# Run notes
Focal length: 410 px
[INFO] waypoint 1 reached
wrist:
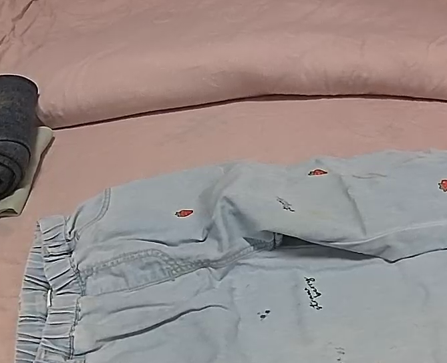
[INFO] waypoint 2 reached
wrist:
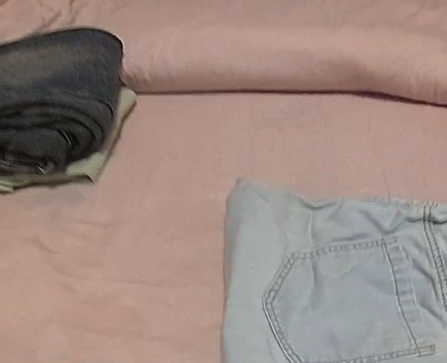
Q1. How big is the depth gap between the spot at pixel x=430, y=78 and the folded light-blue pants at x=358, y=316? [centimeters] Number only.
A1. 23.0

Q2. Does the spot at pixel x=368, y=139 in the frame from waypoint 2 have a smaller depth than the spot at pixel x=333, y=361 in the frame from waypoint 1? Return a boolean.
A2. False

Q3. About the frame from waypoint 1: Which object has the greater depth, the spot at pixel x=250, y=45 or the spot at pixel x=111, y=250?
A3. spot at pixel x=250, y=45

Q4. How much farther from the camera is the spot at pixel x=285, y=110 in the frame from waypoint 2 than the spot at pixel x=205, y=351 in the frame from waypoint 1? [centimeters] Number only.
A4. 22.3

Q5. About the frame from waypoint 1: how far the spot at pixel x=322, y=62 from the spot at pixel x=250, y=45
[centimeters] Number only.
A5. 10.4

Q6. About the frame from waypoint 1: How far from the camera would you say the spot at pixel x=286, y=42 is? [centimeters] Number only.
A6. 58.0

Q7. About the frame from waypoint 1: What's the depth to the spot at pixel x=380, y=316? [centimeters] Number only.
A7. 29.0

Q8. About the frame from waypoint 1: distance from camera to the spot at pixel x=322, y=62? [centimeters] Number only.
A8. 56.6

